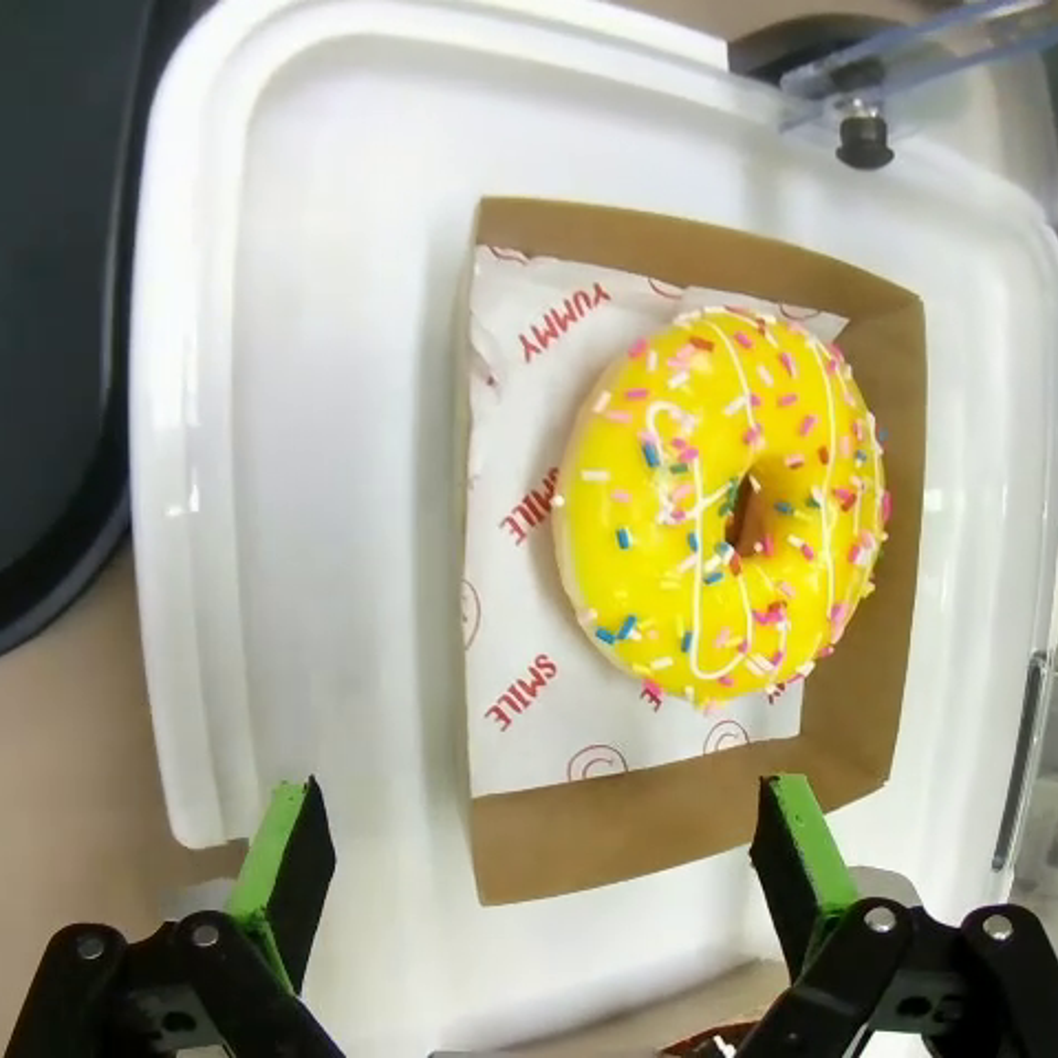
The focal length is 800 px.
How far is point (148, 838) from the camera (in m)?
0.150
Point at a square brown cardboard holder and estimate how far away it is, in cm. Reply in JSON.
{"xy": [616, 827], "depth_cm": 18.4}
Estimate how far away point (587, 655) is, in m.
0.195
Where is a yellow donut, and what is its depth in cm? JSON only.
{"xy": [732, 428], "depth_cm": 16.1}
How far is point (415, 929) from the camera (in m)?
0.180
